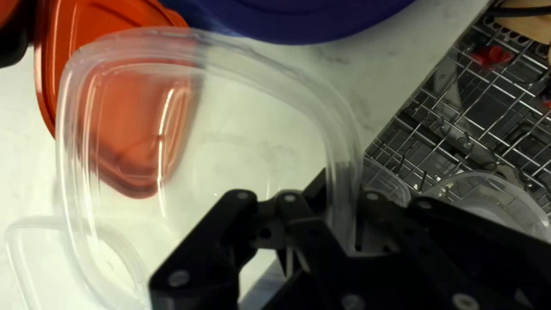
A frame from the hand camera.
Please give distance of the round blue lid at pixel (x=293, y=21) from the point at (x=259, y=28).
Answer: Measured point to point, the round blue lid at pixel (x=293, y=21) and the point at (x=259, y=28) are 19 millimetres apart.
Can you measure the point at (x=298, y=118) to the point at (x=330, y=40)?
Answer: A straight line from the point at (x=298, y=118) to the point at (x=330, y=40) would be 50 millimetres long.
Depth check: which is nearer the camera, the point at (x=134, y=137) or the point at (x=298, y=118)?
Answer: In the depth comparison of the point at (x=134, y=137) and the point at (x=298, y=118), the closer one is the point at (x=298, y=118).
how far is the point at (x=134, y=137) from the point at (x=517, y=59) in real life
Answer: Taking depth into account, the point at (x=517, y=59) and the point at (x=134, y=137) are 490 millimetres apart.
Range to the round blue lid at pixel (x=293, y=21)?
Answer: The round blue lid at pixel (x=293, y=21) lies at roughly 165 millimetres from the camera.
